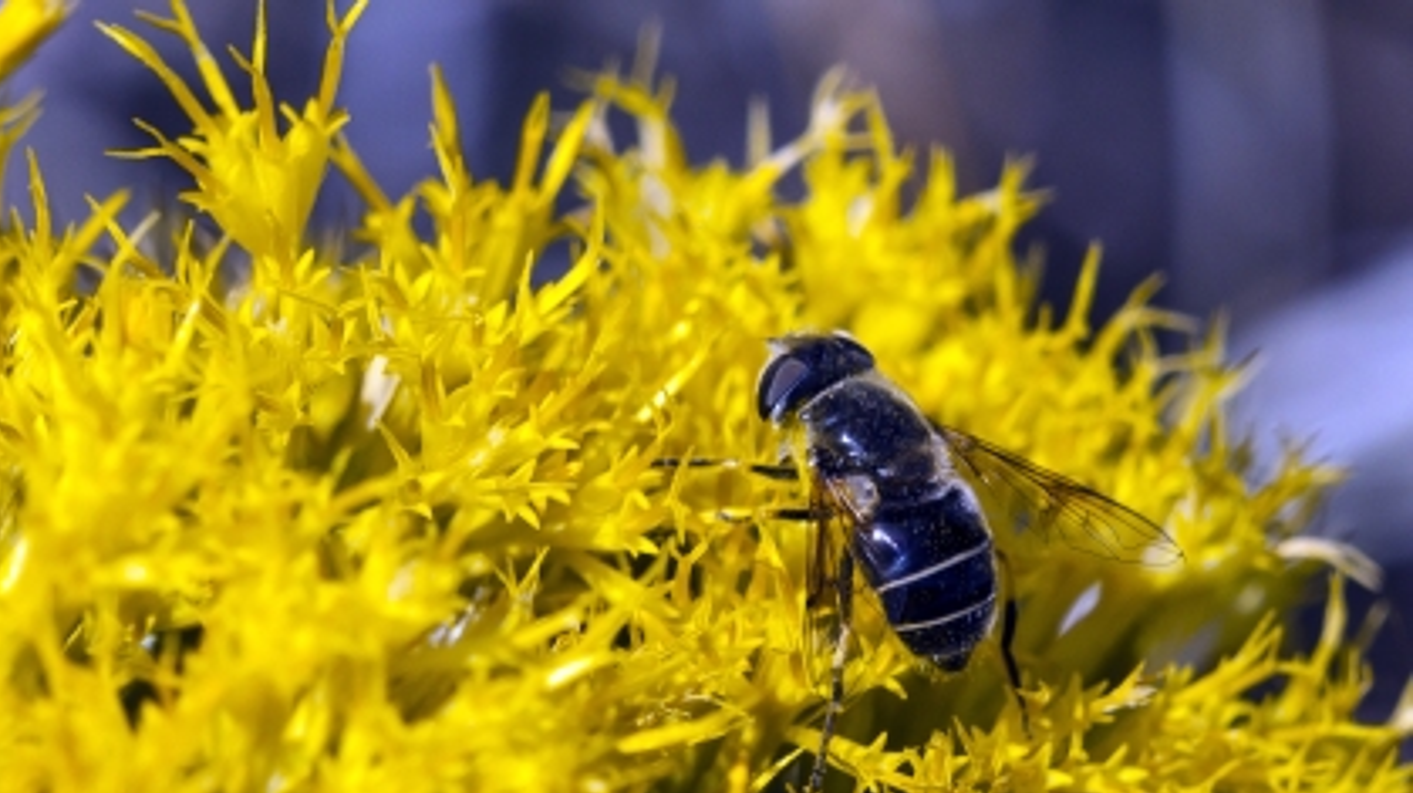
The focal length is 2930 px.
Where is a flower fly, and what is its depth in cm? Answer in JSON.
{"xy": [912, 511], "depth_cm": 9.8}
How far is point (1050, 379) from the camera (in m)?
0.113
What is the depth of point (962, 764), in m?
0.094
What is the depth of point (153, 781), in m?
0.078
